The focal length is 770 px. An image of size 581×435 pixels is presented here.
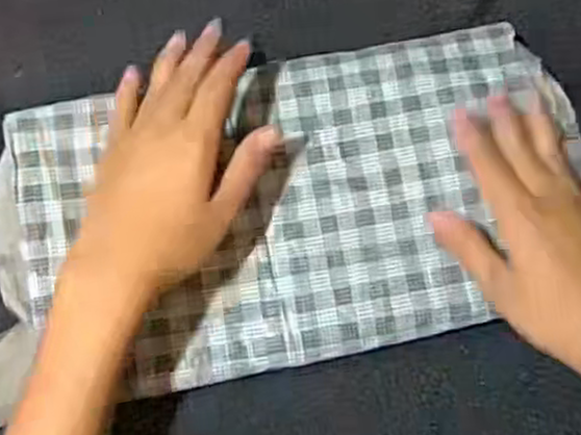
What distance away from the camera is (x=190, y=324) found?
437 mm

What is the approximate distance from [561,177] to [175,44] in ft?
0.750

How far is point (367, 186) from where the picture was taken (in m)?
0.450

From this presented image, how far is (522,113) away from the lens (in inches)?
17.47

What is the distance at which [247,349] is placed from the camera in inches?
16.97

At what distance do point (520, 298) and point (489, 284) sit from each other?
0.065ft

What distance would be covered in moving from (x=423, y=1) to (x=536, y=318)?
0.762ft

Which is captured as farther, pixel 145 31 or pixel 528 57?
pixel 145 31

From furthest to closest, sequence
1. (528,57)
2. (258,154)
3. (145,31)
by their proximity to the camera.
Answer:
(145,31) > (528,57) > (258,154)

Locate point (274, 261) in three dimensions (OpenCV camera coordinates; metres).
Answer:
(-0.009, 0.025, 0.441)

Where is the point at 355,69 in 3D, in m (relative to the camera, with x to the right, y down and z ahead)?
(0.040, -0.090, 0.468)

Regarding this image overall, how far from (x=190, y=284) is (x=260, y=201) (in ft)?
0.205

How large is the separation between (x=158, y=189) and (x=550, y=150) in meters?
0.217

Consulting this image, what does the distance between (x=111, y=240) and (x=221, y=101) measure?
95 millimetres

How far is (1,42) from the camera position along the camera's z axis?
1.668 feet

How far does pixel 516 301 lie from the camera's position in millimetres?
390

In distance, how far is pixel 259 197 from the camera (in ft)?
1.470

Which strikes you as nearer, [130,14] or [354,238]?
[354,238]

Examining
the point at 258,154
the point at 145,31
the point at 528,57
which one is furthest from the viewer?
the point at 145,31

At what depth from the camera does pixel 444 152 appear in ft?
1.476

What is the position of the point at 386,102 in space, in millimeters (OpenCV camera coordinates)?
(57, -69, 460)

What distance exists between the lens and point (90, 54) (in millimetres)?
515

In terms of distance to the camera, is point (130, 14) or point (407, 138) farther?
point (130, 14)
